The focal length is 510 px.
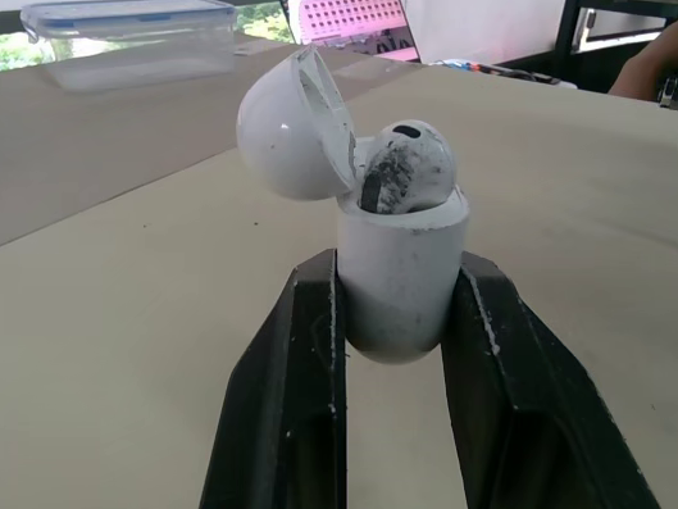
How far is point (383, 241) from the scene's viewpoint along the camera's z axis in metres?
0.072

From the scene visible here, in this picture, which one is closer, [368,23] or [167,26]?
[167,26]

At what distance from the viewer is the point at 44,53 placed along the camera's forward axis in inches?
19.44

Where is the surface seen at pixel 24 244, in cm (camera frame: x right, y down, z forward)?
(-16.3, -0.5, 26.3)

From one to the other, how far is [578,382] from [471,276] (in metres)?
0.023

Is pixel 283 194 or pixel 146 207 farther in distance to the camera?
pixel 146 207

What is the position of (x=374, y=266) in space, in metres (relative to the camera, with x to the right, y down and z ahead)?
(0.005, 0.002, 0.074)

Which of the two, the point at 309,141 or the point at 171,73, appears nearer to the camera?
the point at 309,141

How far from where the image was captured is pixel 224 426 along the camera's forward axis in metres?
0.063

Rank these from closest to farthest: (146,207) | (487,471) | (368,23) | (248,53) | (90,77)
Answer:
(487,471) → (146,207) → (90,77) → (248,53) → (368,23)

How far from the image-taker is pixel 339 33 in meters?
1.034

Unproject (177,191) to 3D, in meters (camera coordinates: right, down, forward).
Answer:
(-0.102, -0.040, 0.318)

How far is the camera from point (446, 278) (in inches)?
3.04

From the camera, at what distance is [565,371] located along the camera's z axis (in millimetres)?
66

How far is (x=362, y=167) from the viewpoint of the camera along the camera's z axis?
0.243 feet

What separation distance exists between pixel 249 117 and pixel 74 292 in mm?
197

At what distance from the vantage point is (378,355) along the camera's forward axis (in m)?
0.085

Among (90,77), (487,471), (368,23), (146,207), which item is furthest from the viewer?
(368,23)

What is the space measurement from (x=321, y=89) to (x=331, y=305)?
32 millimetres

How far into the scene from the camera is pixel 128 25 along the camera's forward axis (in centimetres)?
48.4

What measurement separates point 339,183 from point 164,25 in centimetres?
51.7
